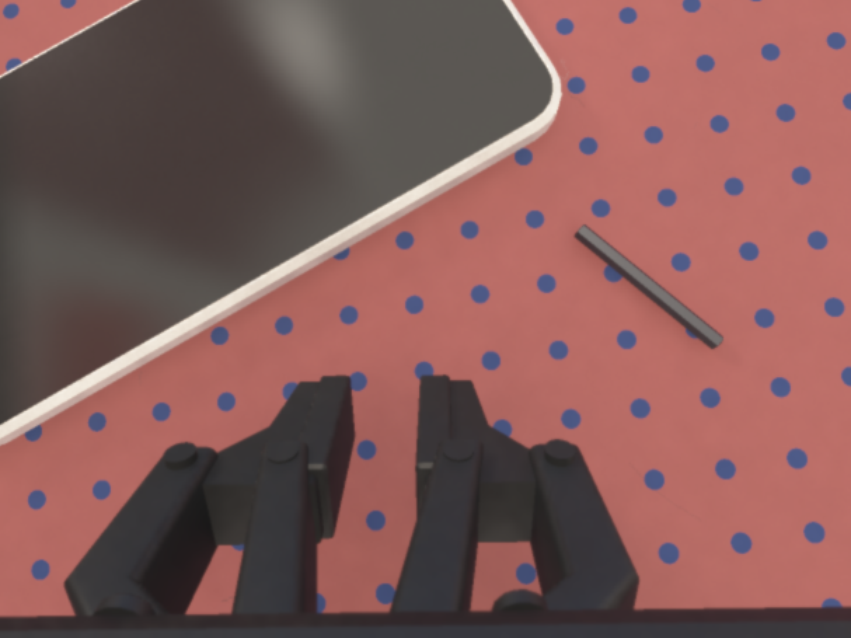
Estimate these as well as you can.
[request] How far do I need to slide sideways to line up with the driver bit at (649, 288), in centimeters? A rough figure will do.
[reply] Right by 6 centimeters
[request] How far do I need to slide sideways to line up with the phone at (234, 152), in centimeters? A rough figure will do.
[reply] Left by 3 centimeters
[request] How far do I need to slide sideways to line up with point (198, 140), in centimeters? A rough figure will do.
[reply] Left by 4 centimeters
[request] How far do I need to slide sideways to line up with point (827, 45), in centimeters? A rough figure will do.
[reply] Right by 10 centimeters
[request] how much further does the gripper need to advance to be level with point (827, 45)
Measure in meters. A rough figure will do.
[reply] 0.05 meters
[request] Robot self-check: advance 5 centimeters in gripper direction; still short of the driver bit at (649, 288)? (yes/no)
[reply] No
